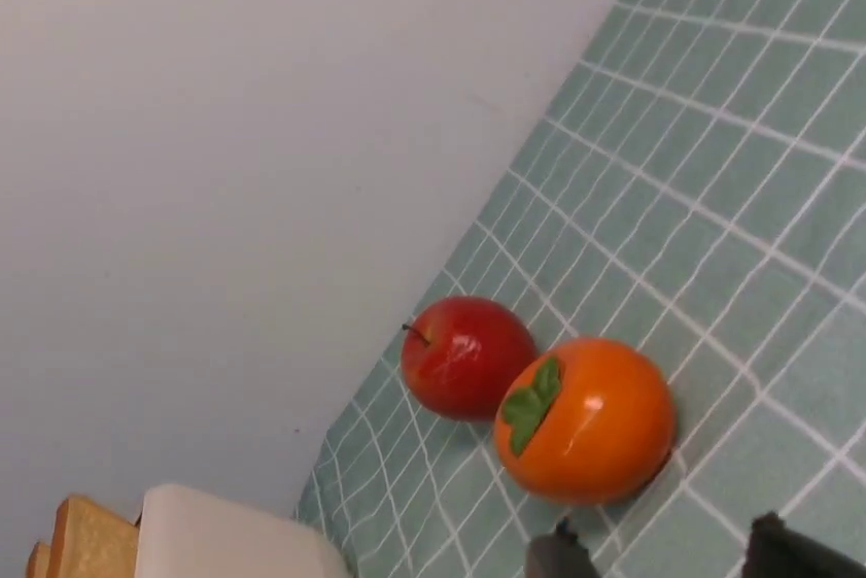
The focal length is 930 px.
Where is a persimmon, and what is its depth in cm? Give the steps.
Pixel: (585, 422)
Endpoints: (511, 475), (660, 375)
Size in the image = √((660 − 511)² + (475 − 375)²) = 179 px
True size ≈ 8.1 cm
Distance = focal length × true size / size in the image = 930 × 8.1 / 179 = 42.1 cm
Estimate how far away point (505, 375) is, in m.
0.54
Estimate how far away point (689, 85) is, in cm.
55.6
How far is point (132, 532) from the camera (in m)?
0.60
